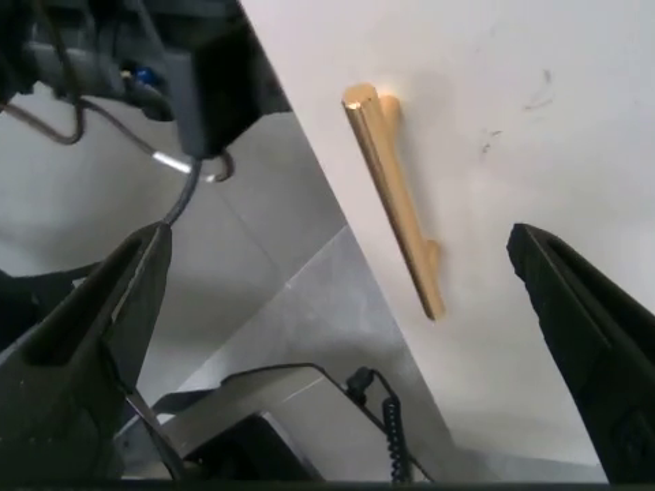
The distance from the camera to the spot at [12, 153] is 63.3 cm.
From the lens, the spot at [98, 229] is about 75.5 cm away.
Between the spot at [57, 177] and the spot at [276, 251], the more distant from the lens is the spot at [276, 251].
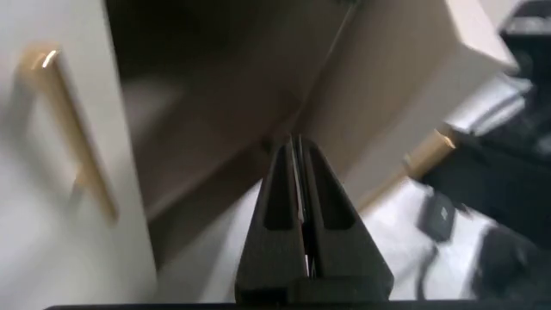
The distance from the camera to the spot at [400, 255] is 72.4 cm.
